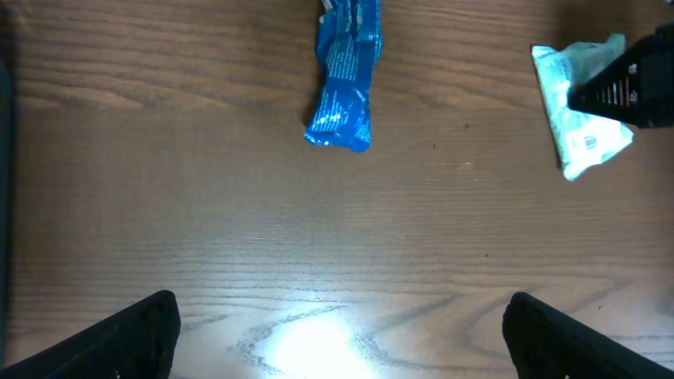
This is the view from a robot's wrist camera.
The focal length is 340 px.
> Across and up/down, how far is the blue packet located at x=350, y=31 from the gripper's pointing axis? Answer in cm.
Right 0.8 cm, then up 6.6 cm.
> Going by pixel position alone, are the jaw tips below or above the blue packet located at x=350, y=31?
Below.
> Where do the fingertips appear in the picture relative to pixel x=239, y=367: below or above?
Above.
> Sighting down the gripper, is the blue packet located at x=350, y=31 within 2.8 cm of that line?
Nope.
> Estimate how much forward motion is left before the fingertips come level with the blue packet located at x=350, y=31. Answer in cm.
23.8 cm.
